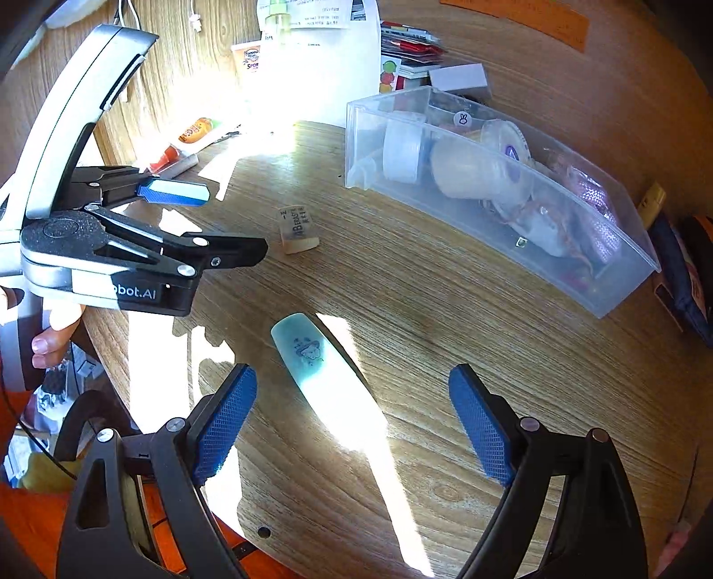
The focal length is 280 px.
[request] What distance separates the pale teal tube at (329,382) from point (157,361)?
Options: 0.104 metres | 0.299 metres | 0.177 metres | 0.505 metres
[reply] 0.104 metres
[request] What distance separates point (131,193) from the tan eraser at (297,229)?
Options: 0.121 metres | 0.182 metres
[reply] 0.121 metres
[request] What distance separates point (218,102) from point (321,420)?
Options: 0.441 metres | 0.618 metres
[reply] 0.441 metres
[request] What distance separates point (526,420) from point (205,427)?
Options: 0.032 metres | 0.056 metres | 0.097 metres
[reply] 0.097 metres
